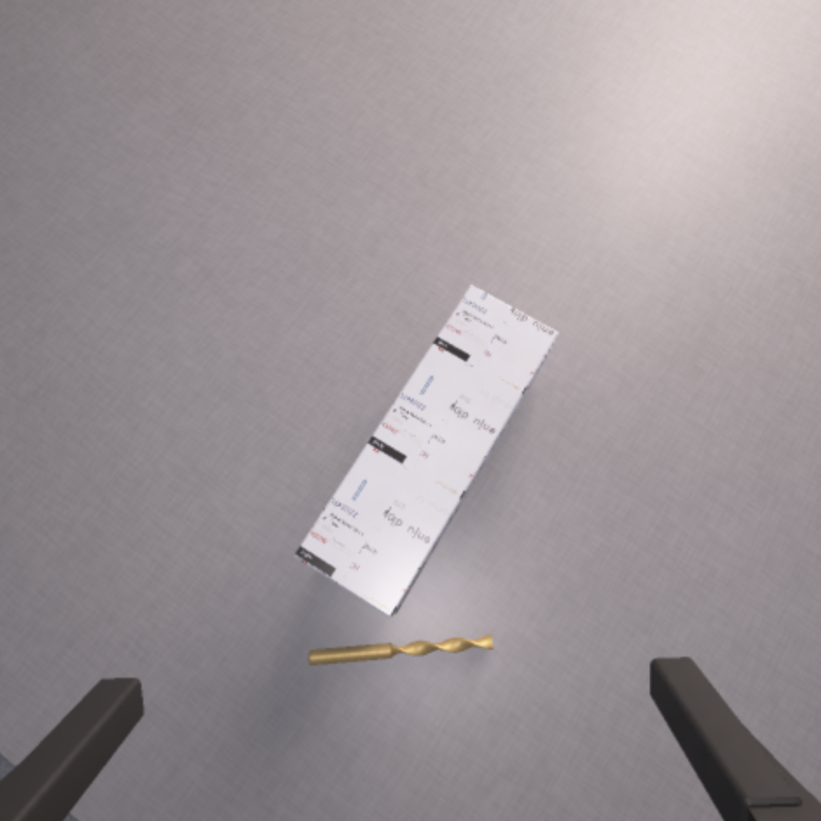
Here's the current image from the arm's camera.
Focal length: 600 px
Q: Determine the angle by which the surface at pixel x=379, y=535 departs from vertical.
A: 90°.
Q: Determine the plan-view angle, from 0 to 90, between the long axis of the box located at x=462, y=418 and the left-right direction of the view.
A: 58°.
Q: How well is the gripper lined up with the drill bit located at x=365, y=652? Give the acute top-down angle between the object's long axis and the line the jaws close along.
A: 2°.
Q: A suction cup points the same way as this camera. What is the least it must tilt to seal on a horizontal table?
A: 17°.
